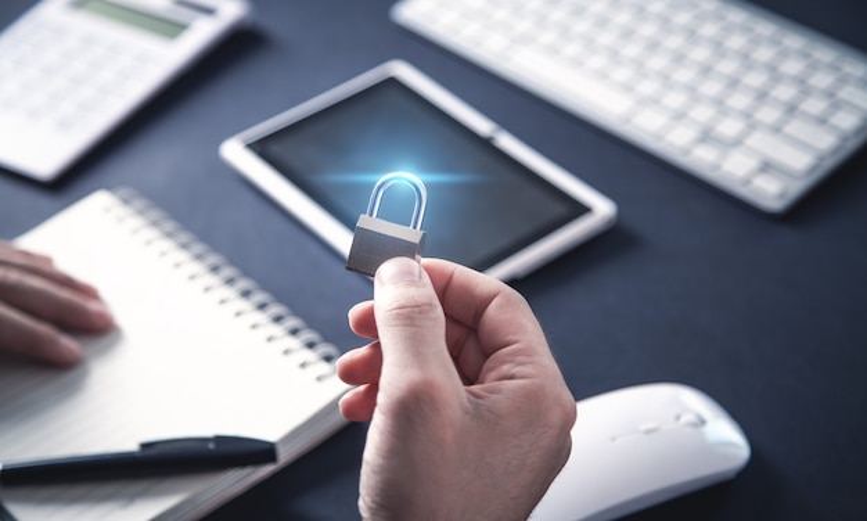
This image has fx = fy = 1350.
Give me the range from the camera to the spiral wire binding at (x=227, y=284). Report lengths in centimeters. 68.4cm
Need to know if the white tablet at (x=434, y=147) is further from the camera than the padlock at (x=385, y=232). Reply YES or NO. YES
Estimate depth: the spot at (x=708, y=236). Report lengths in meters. 0.707m
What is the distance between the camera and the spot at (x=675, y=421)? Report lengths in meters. 0.602m
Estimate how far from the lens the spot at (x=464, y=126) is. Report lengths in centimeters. 73.3cm
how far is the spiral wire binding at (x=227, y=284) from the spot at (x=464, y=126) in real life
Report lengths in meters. 0.156m
